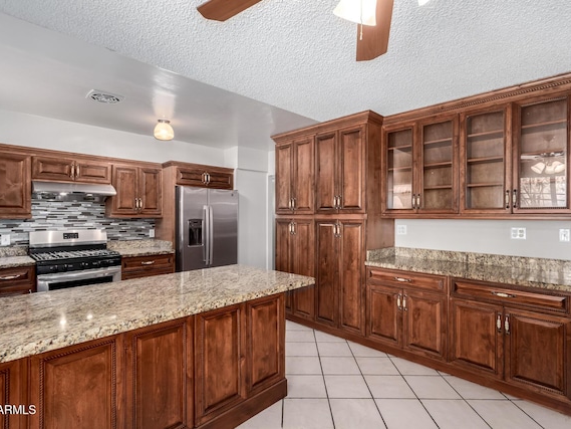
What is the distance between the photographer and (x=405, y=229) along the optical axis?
3.65 m

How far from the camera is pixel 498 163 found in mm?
2846

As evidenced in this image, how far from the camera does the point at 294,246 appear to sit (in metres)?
3.97

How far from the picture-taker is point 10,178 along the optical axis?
3423 mm

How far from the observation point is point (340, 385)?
2.56m

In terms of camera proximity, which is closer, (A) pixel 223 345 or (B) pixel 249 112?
(A) pixel 223 345

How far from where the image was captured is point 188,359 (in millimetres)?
1749

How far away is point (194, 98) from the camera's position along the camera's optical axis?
3107 millimetres

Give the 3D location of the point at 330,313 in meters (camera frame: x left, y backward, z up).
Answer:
(-0.51, -3.61, -1.12)

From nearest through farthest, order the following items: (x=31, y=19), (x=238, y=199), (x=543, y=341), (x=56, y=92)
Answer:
(x=31, y=19) → (x=543, y=341) → (x=56, y=92) → (x=238, y=199)

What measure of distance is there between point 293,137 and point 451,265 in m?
2.27

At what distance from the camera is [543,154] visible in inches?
102

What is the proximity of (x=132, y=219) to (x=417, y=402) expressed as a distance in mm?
4032

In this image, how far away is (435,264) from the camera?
120 inches

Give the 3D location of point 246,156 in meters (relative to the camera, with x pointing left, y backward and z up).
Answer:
(0.64, -5.26, 0.95)

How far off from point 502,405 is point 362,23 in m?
2.65

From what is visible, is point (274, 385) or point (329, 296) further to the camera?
point (329, 296)

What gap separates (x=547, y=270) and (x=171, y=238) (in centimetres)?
412

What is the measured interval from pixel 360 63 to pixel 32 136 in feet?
12.1

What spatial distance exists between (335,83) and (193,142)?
2918 mm

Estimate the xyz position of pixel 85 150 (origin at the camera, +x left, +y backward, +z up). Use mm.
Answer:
(2508, -4047, 806)

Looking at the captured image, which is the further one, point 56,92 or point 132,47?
point 56,92

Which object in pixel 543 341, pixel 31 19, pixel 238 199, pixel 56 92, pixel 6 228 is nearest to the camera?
pixel 31 19
